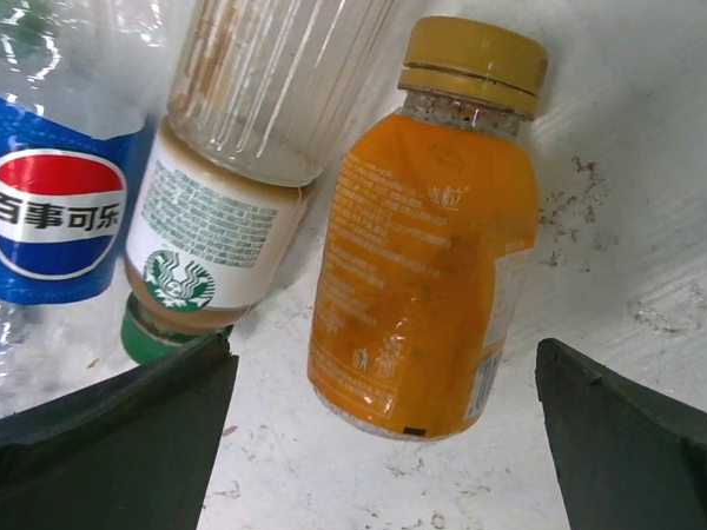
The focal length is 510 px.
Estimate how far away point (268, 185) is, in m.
0.15
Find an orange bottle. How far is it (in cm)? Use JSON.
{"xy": [422, 271], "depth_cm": 13.5}
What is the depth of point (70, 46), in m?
0.16
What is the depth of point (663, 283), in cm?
16.9
